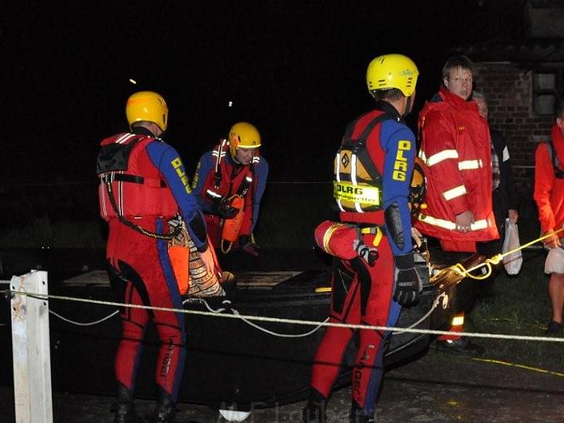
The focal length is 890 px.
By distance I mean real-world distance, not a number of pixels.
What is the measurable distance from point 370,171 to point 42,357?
1.93 metres

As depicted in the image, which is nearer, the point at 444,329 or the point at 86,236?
the point at 444,329

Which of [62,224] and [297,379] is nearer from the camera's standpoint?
[297,379]

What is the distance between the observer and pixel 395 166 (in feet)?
15.3

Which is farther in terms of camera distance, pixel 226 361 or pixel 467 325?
pixel 467 325

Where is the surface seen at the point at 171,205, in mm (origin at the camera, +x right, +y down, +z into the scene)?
(-652, -36, 5261)

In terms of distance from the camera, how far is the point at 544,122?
45.1 feet

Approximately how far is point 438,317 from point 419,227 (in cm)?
149

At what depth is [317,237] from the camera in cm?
497

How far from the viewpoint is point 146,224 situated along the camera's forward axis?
5.20m

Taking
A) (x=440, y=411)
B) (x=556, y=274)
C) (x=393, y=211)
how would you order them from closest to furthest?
(x=393, y=211)
(x=440, y=411)
(x=556, y=274)

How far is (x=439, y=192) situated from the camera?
614cm

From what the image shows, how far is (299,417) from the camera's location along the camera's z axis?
5.64 meters

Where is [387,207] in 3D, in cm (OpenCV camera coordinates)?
(56, -2, 470)

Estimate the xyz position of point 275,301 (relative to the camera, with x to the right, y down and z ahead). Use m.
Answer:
(-0.04, 0.52, 5.16)

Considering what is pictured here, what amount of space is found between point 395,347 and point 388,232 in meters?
0.78

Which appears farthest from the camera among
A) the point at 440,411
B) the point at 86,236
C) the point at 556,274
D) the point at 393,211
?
the point at 86,236

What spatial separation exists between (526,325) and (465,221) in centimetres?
200

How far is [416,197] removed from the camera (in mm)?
5368

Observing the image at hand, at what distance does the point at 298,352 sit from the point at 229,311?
0.48 meters

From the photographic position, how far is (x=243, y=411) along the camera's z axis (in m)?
5.44

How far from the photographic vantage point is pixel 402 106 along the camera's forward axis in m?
4.96

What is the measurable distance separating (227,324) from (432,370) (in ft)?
6.66
